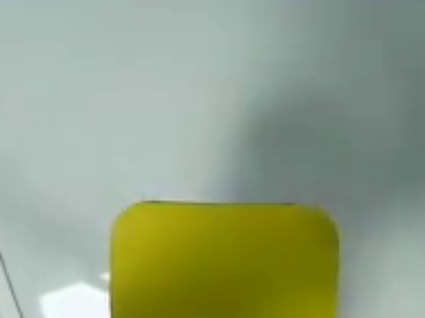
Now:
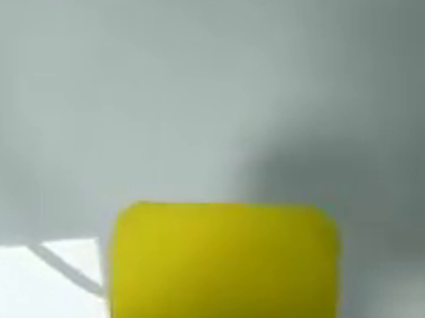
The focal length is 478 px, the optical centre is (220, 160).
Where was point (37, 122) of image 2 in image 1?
hidden
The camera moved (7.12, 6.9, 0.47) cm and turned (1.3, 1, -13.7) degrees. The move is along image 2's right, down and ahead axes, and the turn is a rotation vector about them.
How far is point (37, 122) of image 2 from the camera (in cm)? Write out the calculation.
Match in image 1: hidden, so can't triangulate
Estimated depth ≈ 20.1 cm
